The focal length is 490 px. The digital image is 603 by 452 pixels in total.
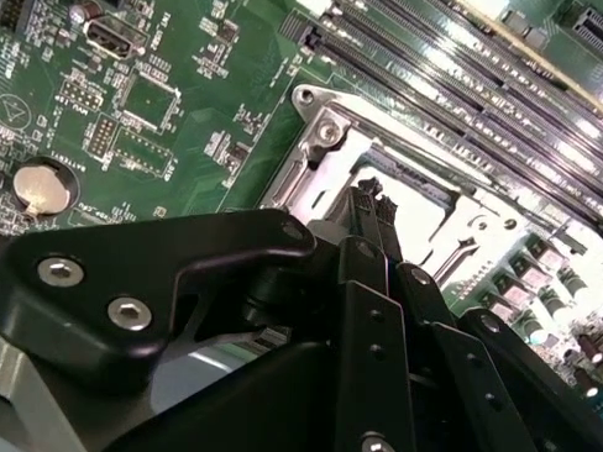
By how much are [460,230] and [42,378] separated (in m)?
0.153

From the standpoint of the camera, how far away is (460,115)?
168 millimetres

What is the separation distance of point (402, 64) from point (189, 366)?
0.150 meters

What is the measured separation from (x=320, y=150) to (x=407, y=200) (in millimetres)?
37

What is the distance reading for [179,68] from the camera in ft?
0.547

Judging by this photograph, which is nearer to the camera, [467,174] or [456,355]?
[456,355]

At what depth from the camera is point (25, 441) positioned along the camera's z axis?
0.080 m

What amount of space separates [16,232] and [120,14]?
9.8cm

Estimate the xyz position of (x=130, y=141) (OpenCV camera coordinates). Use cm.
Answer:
(-6.1, -3.0, 17.9)

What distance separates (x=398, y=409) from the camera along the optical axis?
7.3 cm

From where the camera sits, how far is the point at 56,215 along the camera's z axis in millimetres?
188

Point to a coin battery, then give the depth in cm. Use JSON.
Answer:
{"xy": [40, 187], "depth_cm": 18.2}

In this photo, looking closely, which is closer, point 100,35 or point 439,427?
point 439,427

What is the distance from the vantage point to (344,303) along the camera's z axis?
0.094 meters

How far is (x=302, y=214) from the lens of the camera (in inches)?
7.20

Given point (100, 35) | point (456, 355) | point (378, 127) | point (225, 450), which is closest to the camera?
point (225, 450)

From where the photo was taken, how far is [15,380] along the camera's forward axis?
0.075 meters

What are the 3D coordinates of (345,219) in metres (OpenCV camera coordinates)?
(0.014, -0.002, 0.152)
